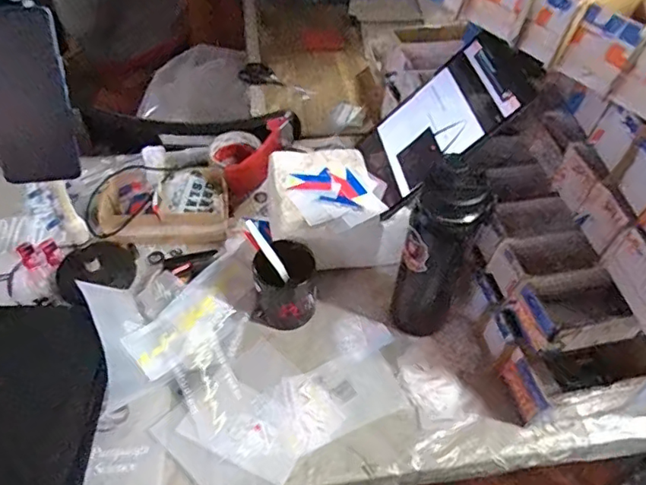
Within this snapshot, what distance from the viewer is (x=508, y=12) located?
23.88 inches

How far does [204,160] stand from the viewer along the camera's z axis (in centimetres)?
96.1

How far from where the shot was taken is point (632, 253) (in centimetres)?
57.1

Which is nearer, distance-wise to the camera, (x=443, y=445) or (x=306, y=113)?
(x=443, y=445)

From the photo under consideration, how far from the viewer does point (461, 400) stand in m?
0.692

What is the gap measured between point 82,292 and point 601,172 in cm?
65.5

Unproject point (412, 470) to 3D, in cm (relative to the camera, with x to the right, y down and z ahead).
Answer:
(10.4, 26.6, 63.9)

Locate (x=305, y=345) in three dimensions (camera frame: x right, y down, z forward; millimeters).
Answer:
(-23, 139, 739)

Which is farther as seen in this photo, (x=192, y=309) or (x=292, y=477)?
(x=192, y=309)

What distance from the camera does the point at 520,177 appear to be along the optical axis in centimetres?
75.2

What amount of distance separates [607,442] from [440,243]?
332mm

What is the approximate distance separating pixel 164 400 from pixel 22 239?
15.22 inches

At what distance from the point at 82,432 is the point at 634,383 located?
0.651 meters

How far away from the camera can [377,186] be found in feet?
2.505

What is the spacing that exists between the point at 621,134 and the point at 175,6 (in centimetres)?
234.4

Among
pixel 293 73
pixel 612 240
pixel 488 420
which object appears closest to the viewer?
pixel 612 240

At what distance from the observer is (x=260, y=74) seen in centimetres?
119.9

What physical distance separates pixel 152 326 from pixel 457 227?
1.345 ft

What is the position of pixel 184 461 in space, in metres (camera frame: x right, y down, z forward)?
(-0.161, 0.254, 0.637)

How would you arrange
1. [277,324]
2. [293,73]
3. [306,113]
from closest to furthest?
[277,324], [306,113], [293,73]

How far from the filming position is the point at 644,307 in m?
0.571

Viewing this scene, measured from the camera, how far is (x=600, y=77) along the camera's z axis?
1.877 feet
